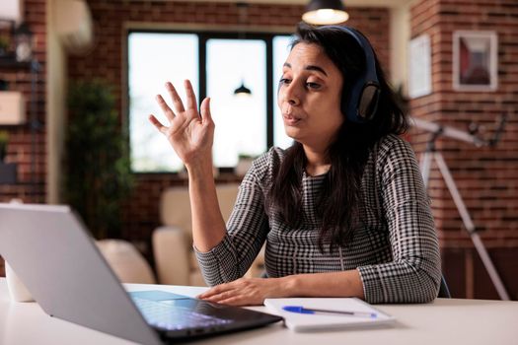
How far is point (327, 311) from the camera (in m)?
0.994
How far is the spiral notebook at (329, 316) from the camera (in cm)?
98.6
